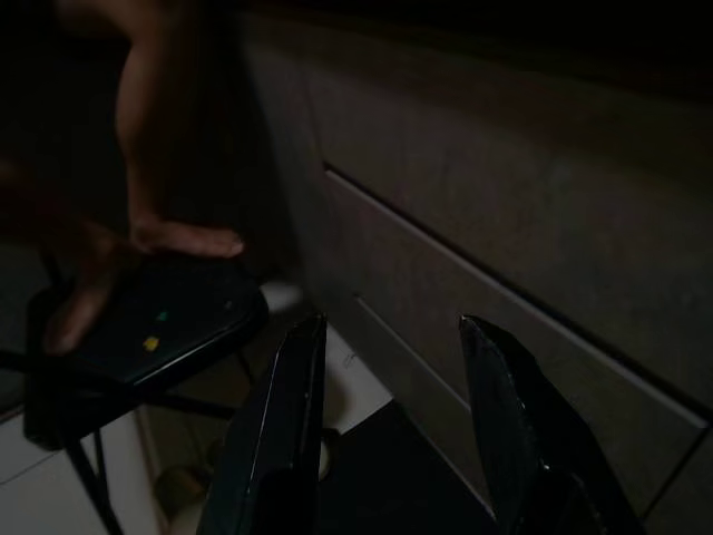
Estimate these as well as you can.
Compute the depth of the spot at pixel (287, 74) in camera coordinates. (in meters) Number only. 0.556
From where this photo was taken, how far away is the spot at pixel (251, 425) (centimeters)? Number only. 7.4
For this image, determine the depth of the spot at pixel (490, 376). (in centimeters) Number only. 9.3
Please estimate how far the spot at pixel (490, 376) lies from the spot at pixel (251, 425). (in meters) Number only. 0.049
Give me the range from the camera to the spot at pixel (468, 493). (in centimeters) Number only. 74.8
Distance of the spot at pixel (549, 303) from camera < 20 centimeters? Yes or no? No.
